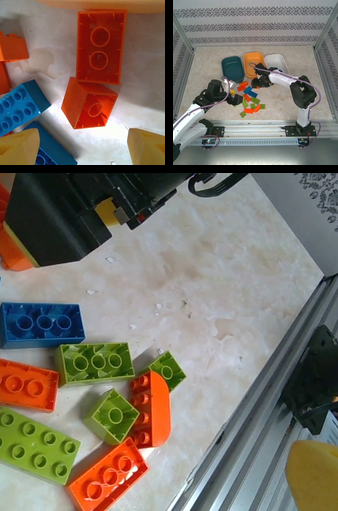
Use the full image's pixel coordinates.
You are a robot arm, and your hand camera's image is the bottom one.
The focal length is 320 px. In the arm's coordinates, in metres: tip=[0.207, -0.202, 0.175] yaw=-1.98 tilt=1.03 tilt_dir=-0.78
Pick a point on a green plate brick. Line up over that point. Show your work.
Green plate brick: pixel (27, 444)
Going straight down, the gripper lands at: (9, 479)
Offset right in the picture: about 0.005 m
Offset up in the picture: about 0.021 m
Picture right, in the arm's axes = (cos(yaw), sin(yaw)) = (cos(-1.98), sin(-1.98)) = (-0.398, -0.917)
Picture up, in the arm's axes = (-sin(yaw), cos(yaw)) = (0.917, -0.398)
Move = offset right * picture right + offset up * picture up = 0.005 * (-0.398, -0.917) + 0.021 * (0.917, -0.398) = (0.017, -0.013) m
Target = tip + move = (0.207, -0.202) + (0.017, -0.013) = (0.224, -0.215) m
Distance to move = sqrt(0.017^2 + (-0.013)^2) = 0.021 m
Lined up to begin with (within 0.02 m)? 0.021 >= 0.02, so no
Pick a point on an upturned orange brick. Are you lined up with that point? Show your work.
Upturned orange brick: pixel (108, 479)
Going straight down, the gripper lands at: (9, 479)
Offset right in the picture: about 0.073 m
Offset up in the picture: about 0.002 m
Picture right, in the arm's axes = (cos(yaw), sin(yaw)) = (cos(-1.98), sin(-1.98)) = (-0.398, -0.917)
Picture up, in the arm's axes = (-sin(yaw), cos(yaw)) = (0.917, -0.398)
Move = offset right * picture right + offset up * picture up = 0.073 * (-0.398, -0.917) + 0.002 * (0.917, -0.398) = (-0.027, -0.068) m
Target = tip + move = (0.207, -0.202) + (-0.027, -0.068) = (0.180, -0.270) m
Distance to move = sqrt((-0.027)^2 + (-0.068)^2) = 0.073 m
Lined up (within 0.02 m)? 0.073 >= 0.02, so no
